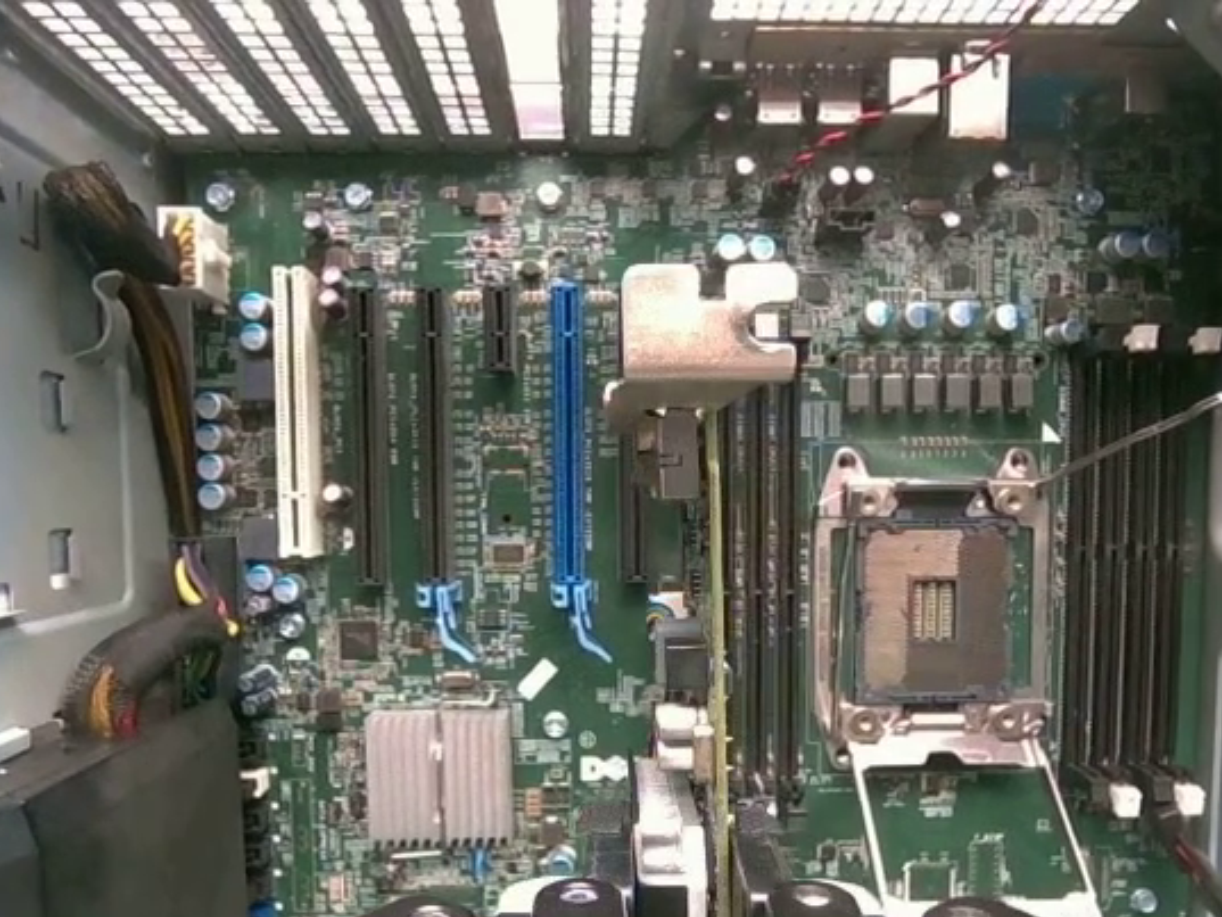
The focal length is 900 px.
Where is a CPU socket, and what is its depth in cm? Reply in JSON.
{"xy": [929, 649], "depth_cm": 28.6}
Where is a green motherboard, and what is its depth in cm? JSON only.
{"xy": [963, 221], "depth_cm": 28.0}
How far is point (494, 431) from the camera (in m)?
0.278
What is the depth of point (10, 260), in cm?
20.0
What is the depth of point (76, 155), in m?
0.225
